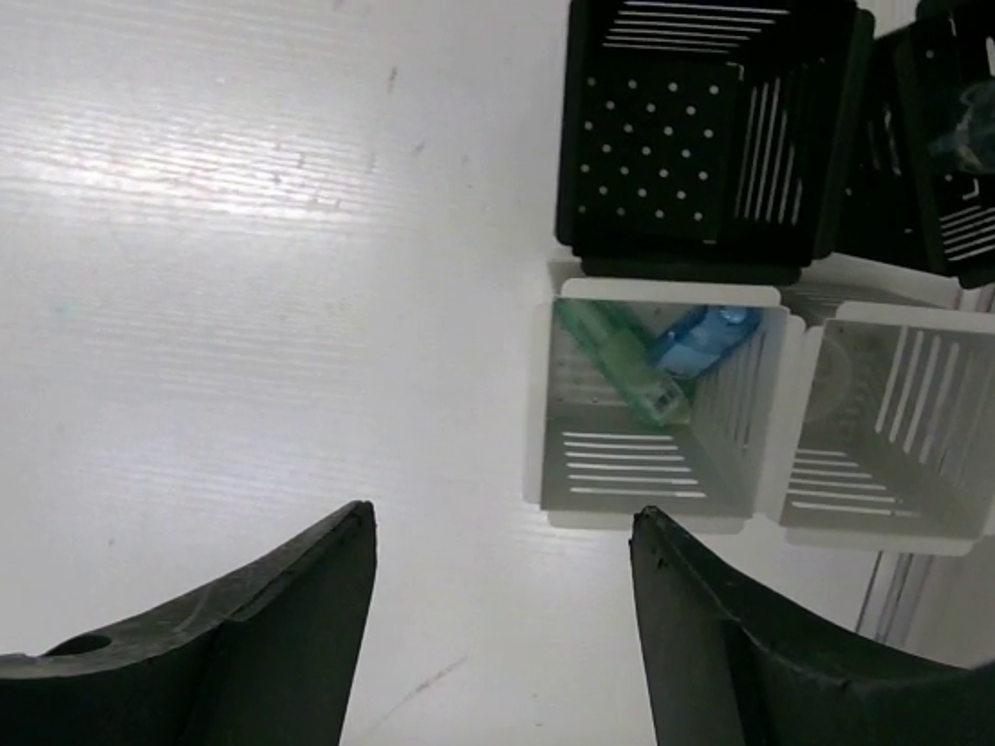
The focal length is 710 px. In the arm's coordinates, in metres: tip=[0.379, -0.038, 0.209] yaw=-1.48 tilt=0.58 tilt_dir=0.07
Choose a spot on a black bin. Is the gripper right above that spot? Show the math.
Black bin: pixel (712, 112)
Going straight down, the gripper lands at: (514, 350)
Offset right in the picture ≈ 0.084 m
Offset up in the picture ≈ 0.104 m
Picture right, in the arm's axes = (cos(yaw), sin(yaw)) = (cos(-1.48), sin(-1.48)) = (0.091, -0.996)
Picture up, in the arm's axes = (-sin(yaw), cos(yaw)) = (0.996, 0.091)
Move = offset right × picture right + offset up × picture up = 0.084 × (0.091, -0.996) + 0.104 × (0.996, 0.091) = (0.111, -0.074) m
Goal = tip + move = (0.379, -0.038) + (0.111, -0.074) = (0.490, -0.112) m
Distance to move = √(0.111² + (-0.074)²) = 0.133 m
Lined up (within 0.02 m)? 0.133 ≥ 0.02, so no
